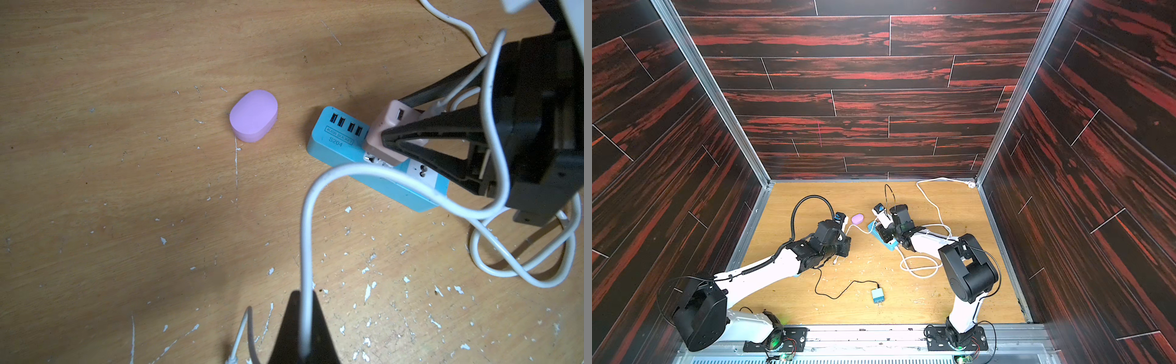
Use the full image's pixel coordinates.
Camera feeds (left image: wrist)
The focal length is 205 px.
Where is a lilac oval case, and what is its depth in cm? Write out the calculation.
Position in the image: (254, 115)
Opposite edges: (234, 134), (273, 96)
Apparent span = sqrt((273 - 234)^2 + (134 - 96)^2) = 54 px
Real span: about 6.0 cm
Distance = focal length * real span / apparent span = 205 * 6.0 / 54 = 22.8 cm
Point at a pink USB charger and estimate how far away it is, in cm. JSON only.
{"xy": [379, 138], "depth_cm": 18.2}
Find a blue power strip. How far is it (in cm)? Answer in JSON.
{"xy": [340, 142], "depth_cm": 21.9}
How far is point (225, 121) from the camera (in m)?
0.24
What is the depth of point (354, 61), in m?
0.30
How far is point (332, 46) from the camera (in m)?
0.30
